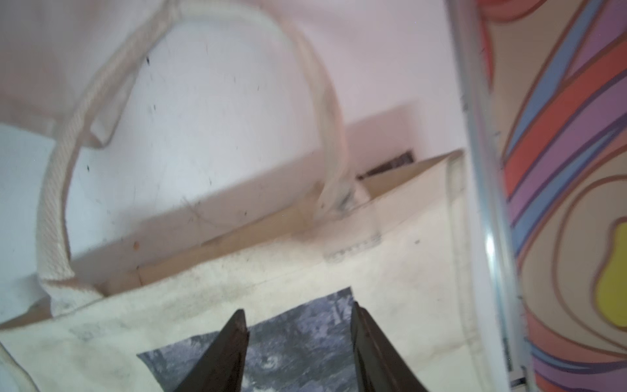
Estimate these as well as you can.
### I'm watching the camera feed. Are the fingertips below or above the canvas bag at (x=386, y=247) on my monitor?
The fingertips appear below the canvas bag at (x=386, y=247) in the image.

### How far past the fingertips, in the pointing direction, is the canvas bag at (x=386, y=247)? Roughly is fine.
The canvas bag at (x=386, y=247) is 60 mm ahead.

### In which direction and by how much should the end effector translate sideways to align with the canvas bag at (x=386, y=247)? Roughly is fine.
Estimate: 57 mm to the right.

